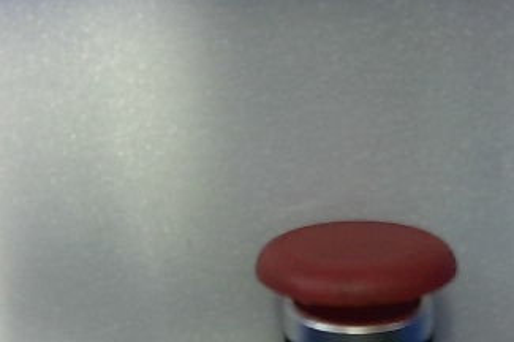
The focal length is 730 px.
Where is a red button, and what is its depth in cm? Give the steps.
Pixel: (358, 271)
Edges: (257, 272), (454, 272)
Size in pixels = 454 - 257 = 197 px
True size ~ 3.7 cm
Distance = focal length * true size / size in pixels = 730 * 3.7 / 197 = 13.7 cm
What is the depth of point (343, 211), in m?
0.163
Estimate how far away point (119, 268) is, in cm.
16.4
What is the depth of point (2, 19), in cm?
15.6
